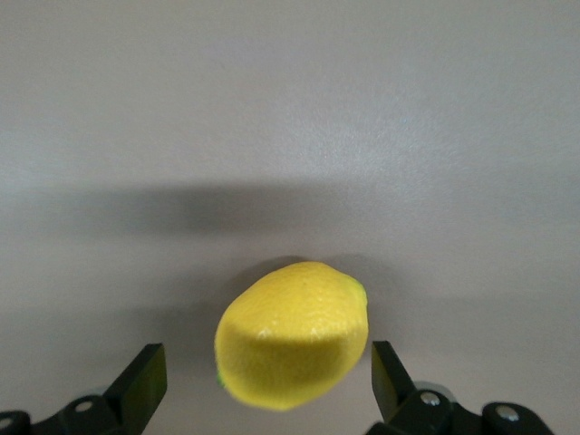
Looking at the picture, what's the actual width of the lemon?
~2.9 inches
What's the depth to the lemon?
~5.5 inches
